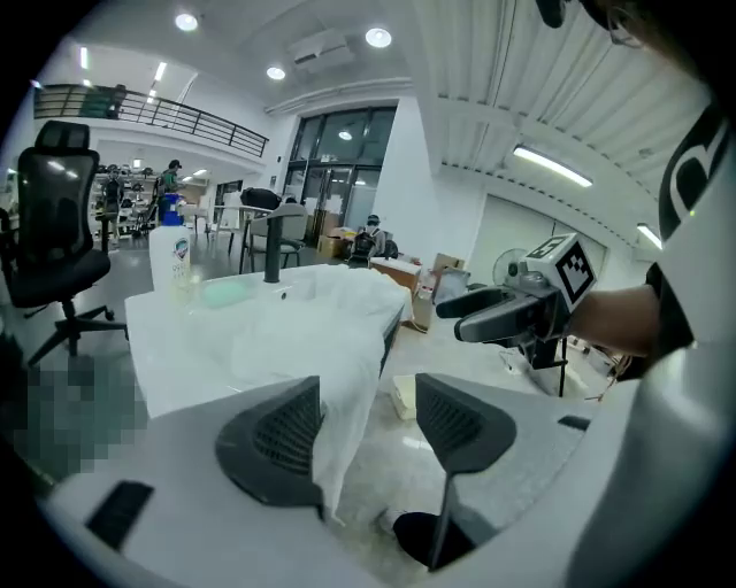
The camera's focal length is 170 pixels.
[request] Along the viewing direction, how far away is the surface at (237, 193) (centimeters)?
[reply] Looks like 497.9 cm.
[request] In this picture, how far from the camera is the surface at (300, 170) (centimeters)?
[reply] It's 486.4 cm away.
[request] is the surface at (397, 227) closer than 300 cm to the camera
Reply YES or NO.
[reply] NO
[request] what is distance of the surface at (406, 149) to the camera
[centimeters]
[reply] It's 339.7 cm away.
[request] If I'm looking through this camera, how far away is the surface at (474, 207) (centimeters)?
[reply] The depth is 320.6 cm.
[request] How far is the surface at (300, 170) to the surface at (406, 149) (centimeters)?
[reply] It comes to 352.4 cm.
